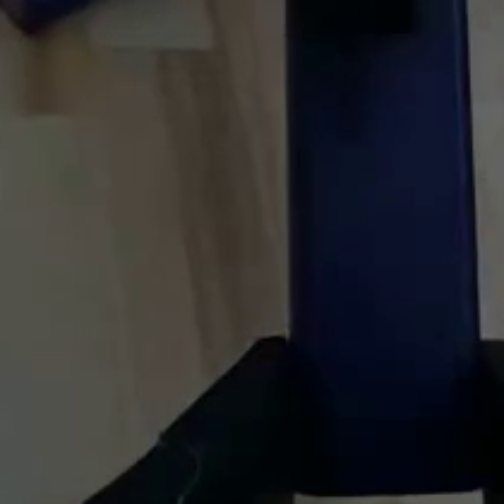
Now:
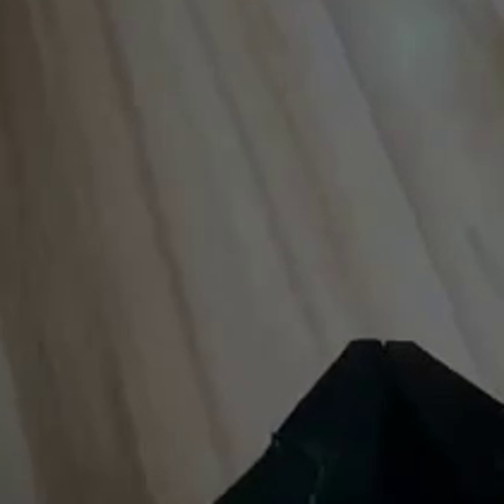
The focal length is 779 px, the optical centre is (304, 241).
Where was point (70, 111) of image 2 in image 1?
[285, 262]
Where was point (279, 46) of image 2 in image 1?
[478, 192]
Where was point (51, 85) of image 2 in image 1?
[268, 234]
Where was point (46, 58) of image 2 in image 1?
[264, 206]
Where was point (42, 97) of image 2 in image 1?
[259, 247]
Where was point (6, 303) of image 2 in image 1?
hidden
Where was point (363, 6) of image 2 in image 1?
out of view
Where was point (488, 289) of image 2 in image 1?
out of view
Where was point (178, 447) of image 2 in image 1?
out of view
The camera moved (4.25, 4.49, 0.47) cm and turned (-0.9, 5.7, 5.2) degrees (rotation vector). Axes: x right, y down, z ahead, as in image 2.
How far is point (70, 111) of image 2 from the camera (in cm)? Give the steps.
Same point in image 1: (285, 262)
Lens distortion: small
Corrected for the turn = (285, 262) rotated by (0.9, -5.7, -5.2) degrees = (209, 255)
Parallax in y = 255 - 111 = 144 px
Pixels from centre = 255 - 241 = 14 px
Depth = (focal length * move down - pixels from centre * move ahead) / parallax = (779 * 4.49 - 14 * 0.47) / 144 = (3497.71 - 6.58) / 144 = 3491.13 / 144 = 24.2 cm
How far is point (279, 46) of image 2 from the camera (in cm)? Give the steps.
Same point in image 1: (478, 192)
Lens distortion: small
Corrected for the turn = (478, 192) rotated by (0.9, -5.7, -5.2) degrees = (393, 169)
Parallax in y = 169 - 46 = 123 px
Pixels from centre = 169 - 241 = -72 px
Depth = (focal length * move down - pixels from centre * move ahead) / parallax = (779 * 4.49 - (-72) * 0.47) / 123 = (3497.71 - (-33.84)) / 123 = 3531.55 / 123 = 28.7 cm
